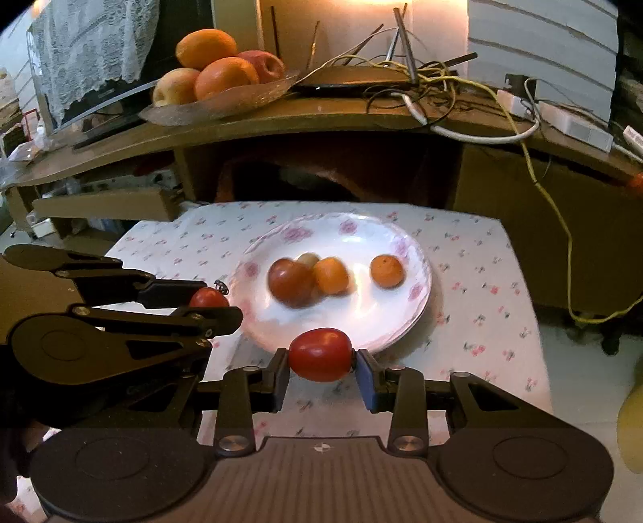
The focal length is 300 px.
the spot at (x=542, y=217) or the spot at (x=288, y=285) nearer to camera
Answer in JSON. Answer: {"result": "spot at (x=288, y=285)"}
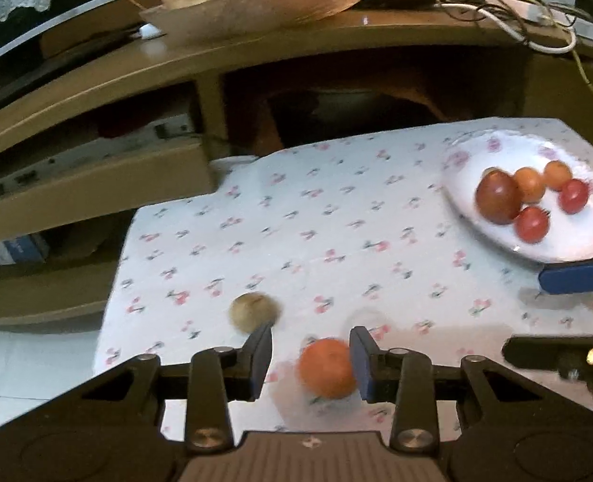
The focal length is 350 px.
the spot at (x=490, y=398) or the spot at (x=345, y=121) nearer to camera
Answer in JSON. Answer: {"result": "spot at (x=490, y=398)"}
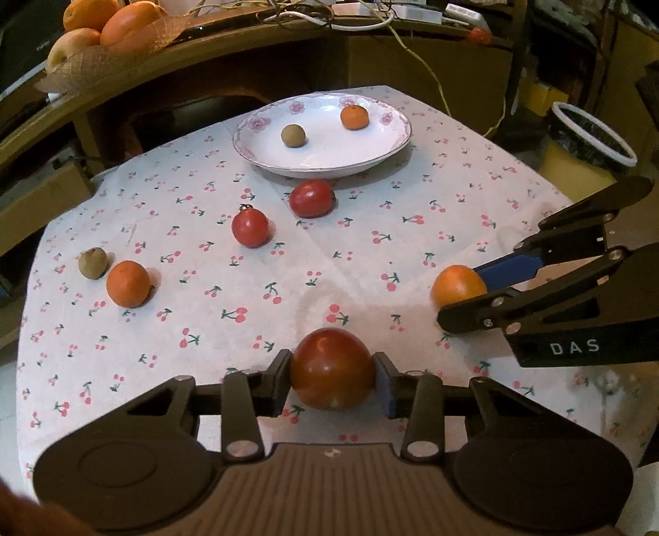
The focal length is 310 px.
the spot at (x=202, y=204) or the spot at (x=556, y=92) nearer to camera
Answer in JSON. Answer: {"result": "spot at (x=202, y=204)"}
